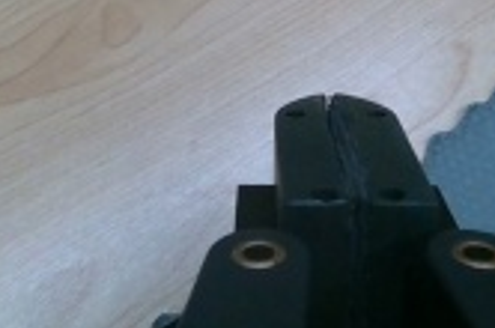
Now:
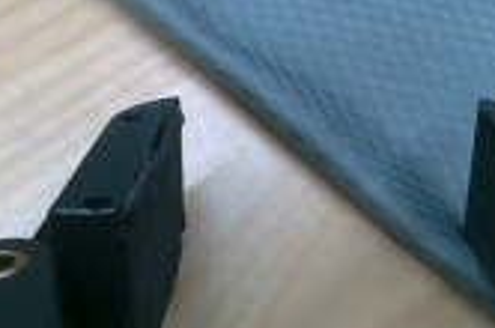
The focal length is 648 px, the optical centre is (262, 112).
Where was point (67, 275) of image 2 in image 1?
on the gripper
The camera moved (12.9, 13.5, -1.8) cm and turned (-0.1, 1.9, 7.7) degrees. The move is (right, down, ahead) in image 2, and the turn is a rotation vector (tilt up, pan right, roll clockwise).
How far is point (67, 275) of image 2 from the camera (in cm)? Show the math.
Same point in image 1: it moves with the camera, so can't triangulate
Depth ≈ 6.8 cm
